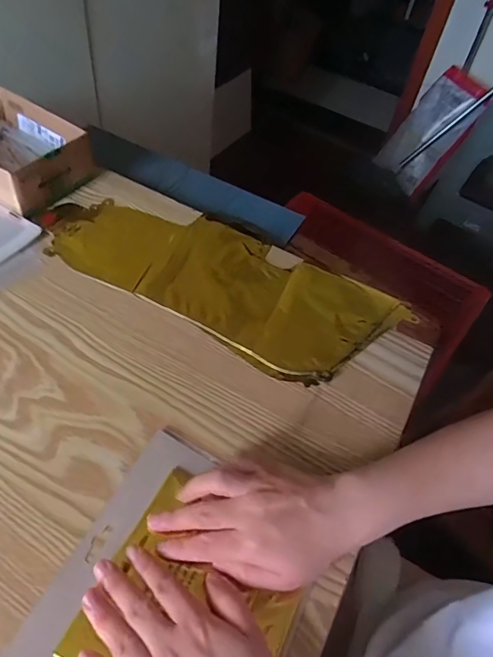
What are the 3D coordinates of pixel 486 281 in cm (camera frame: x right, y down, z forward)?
(100.0, -20.2, 197.4)

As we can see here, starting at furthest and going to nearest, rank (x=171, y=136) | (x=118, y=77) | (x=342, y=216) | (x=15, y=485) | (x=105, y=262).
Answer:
(x=171, y=136), (x=118, y=77), (x=342, y=216), (x=105, y=262), (x=15, y=485)

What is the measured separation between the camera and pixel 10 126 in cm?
64.4

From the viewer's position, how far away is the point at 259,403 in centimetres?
45.7

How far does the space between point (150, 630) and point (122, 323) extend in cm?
27.2

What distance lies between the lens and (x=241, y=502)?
14.18 inches

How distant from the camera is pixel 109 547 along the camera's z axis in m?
0.369

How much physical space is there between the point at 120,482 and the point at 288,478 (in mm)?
139

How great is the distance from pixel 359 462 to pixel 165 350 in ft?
0.695

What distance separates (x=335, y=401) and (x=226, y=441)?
0.375 ft

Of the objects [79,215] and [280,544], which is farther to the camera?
[79,215]

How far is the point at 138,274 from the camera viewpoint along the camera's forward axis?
1.760 ft

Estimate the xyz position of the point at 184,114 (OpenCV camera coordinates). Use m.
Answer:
(-0.239, -0.831, 1.727)

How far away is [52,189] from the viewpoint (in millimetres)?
574

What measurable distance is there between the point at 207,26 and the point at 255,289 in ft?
3.769

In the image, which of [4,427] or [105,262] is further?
[105,262]

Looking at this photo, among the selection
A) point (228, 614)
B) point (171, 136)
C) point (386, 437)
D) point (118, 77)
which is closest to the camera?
point (228, 614)

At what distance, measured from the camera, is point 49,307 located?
0.494m

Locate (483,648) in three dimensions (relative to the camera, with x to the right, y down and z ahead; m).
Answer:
(0.173, 0.232, 0.373)

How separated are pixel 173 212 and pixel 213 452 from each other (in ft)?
1.063

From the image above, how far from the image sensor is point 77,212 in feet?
1.936

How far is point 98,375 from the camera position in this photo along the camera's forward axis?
45.3 centimetres
